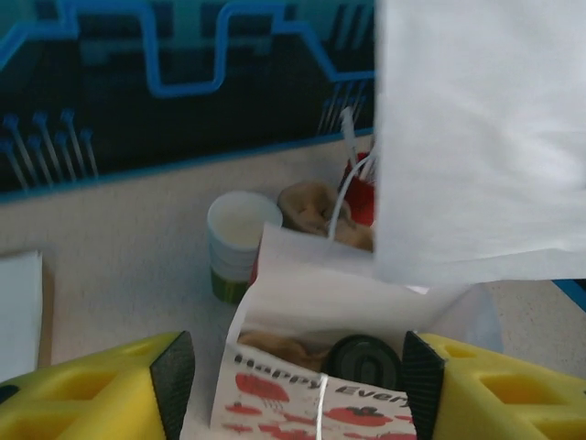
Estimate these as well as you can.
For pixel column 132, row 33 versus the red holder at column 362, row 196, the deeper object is the red holder at column 362, row 196.
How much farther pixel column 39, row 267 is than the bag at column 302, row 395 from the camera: 17.9 cm.
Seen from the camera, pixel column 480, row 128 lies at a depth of 12.0 cm.
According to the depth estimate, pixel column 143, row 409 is 6.5 cm from the camera.
